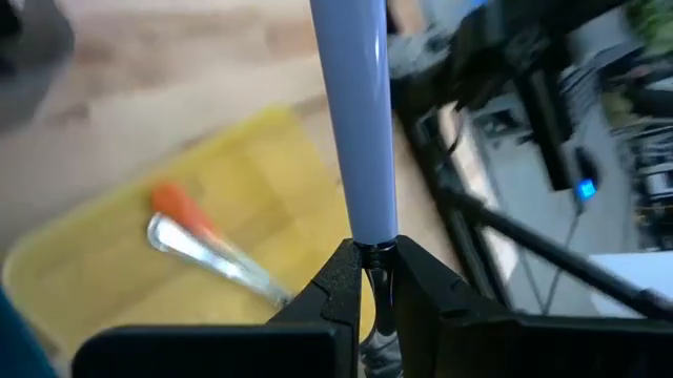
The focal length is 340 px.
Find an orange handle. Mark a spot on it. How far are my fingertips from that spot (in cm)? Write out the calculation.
Where the fingertips would meet: at (371, 251), depth ≈ 11.0 cm
Orange handle: at (174, 204), depth ≈ 24.4 cm
Forward = object depth - fingertip depth = 24.4 - 11.0 = 13.4 cm
Right of the fingertips ≈ -12.9 cm
Down from the fingertips ≈ -1.0 cm
Total distance = sqrt(forward^2 + right^2 + down^2) = sqrt(13.4^2 + (-12.9)^2 + (-1.0)^2) = 18.6 cm
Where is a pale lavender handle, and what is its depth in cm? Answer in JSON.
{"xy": [355, 111], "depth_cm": 7.7}
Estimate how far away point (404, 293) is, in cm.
7.8
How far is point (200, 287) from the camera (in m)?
0.25
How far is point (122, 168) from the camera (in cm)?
22.8
